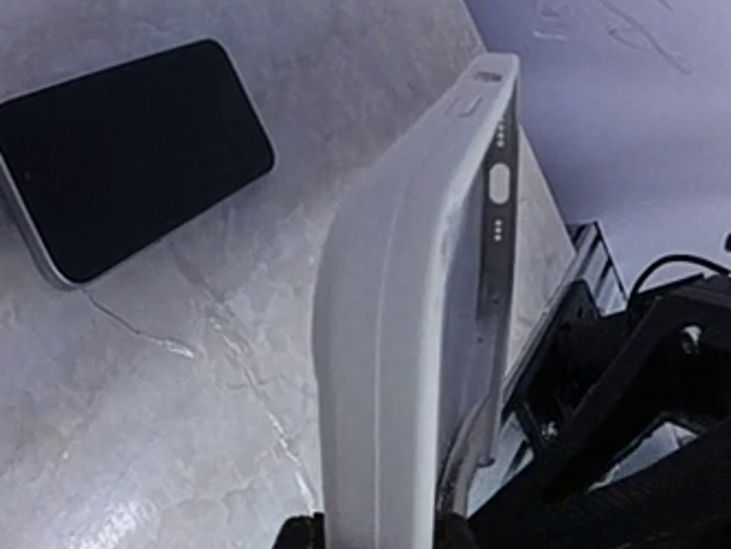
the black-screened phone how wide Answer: 70 millimeters.
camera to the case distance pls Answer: 68 millimeters.
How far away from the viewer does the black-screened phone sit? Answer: 292 millimeters.
